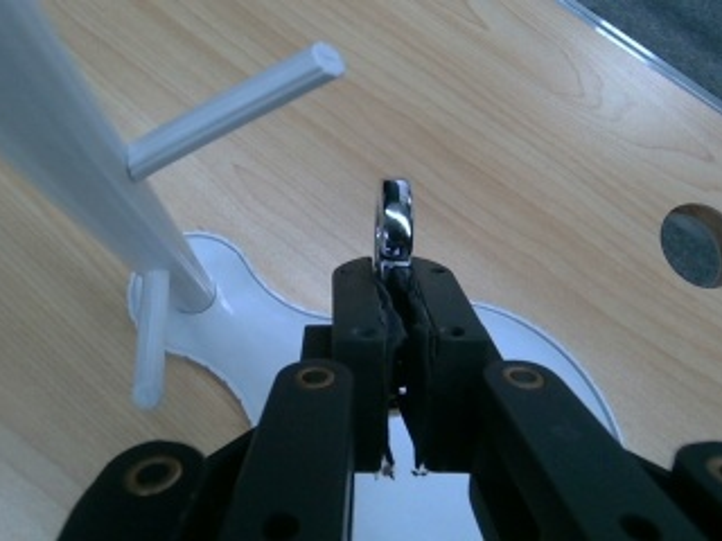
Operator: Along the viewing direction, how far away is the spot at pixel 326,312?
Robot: 9.5 inches
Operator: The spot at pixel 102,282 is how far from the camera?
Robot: 9.1 inches
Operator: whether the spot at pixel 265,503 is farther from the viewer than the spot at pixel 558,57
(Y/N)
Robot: N
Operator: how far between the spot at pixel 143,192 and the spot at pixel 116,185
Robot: 0.5 inches
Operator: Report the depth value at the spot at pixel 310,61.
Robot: 3.5 inches
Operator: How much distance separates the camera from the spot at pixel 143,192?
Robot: 4.5 inches
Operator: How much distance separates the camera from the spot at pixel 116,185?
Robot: 4.1 inches
